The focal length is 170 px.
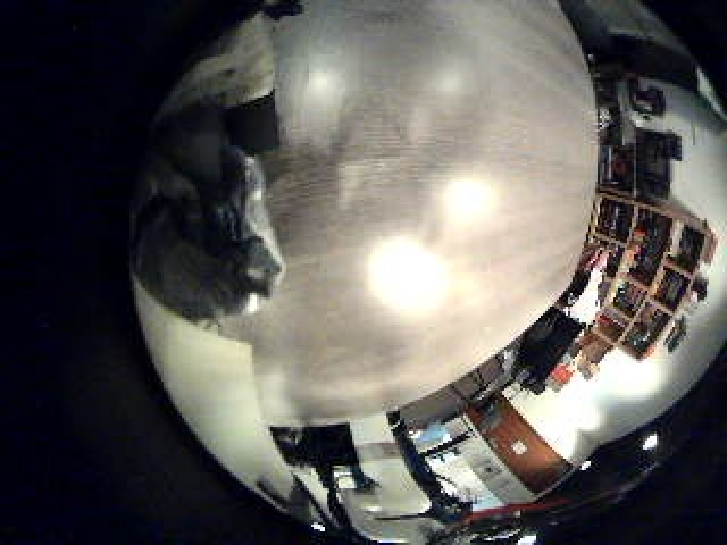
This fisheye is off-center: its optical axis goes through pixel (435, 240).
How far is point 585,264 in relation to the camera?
3.152 ft

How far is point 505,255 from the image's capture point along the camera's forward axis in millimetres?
185

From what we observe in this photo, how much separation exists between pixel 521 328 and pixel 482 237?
0.793ft

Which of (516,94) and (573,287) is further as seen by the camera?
(573,287)

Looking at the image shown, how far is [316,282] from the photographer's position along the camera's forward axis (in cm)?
10.8

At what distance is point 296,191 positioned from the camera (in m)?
0.09

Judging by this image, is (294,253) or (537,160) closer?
(294,253)

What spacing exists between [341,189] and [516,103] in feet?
0.57

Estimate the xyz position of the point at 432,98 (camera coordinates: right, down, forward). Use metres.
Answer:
(-0.002, -0.101, 0.100)

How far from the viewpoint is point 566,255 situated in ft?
0.89

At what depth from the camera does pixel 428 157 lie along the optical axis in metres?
0.11

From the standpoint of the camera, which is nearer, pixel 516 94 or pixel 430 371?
pixel 516 94

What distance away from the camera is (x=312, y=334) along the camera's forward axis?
117mm

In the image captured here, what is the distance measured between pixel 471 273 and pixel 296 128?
0.19 metres

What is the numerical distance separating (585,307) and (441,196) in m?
1.35

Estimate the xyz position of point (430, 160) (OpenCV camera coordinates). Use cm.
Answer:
(-0.4, -5.7, 11.6)

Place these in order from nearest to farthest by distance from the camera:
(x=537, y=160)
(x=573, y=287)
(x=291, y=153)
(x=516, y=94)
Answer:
(x=291, y=153) < (x=516, y=94) < (x=537, y=160) < (x=573, y=287)

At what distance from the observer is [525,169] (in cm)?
15.7

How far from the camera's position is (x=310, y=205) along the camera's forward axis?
0.09 meters

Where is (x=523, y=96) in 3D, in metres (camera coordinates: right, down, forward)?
(0.090, -0.147, 0.128)

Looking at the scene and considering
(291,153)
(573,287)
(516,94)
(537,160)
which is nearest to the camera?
(291,153)

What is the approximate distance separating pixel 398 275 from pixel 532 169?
17.5cm

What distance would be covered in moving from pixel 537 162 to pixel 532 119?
0.158 ft
